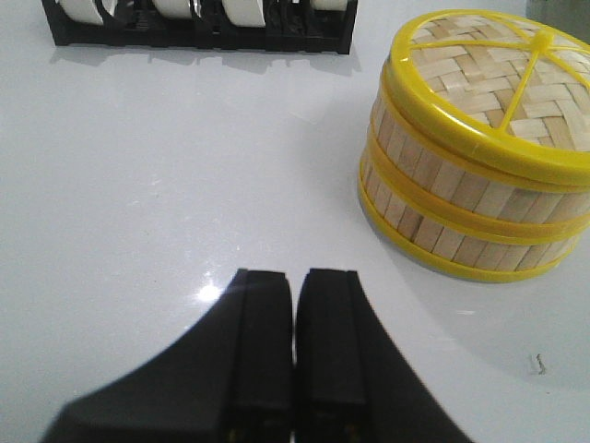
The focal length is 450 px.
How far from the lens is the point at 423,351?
35.1 cm

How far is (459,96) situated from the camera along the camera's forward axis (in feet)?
1.089

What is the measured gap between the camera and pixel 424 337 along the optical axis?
35.9 cm

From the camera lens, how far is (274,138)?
20.25 inches

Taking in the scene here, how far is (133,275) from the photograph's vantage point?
0.375 metres

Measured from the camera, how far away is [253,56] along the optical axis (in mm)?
631

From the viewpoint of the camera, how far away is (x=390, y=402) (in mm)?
72

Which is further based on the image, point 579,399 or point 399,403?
point 579,399

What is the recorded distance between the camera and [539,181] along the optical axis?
1.021 feet

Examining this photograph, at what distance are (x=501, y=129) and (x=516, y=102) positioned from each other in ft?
0.094

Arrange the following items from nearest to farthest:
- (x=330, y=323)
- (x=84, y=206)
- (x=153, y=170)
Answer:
1. (x=330, y=323)
2. (x=84, y=206)
3. (x=153, y=170)

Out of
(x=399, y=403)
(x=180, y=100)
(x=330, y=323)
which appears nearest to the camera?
(x=399, y=403)

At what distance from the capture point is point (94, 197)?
0.430 m

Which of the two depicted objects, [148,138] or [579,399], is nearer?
[579,399]

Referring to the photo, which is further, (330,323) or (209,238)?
(209,238)

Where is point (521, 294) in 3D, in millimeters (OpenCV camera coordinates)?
(195, 81, 393)

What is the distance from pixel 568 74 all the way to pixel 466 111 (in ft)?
0.311

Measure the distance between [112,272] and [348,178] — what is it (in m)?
0.246

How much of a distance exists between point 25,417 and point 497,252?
1.187 ft

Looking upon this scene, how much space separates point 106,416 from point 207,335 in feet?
0.080

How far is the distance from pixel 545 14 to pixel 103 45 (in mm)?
642

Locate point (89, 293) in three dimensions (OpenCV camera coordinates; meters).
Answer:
(-0.163, 0.074, 0.360)

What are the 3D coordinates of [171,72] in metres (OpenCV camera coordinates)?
(-0.160, -0.166, 0.588)
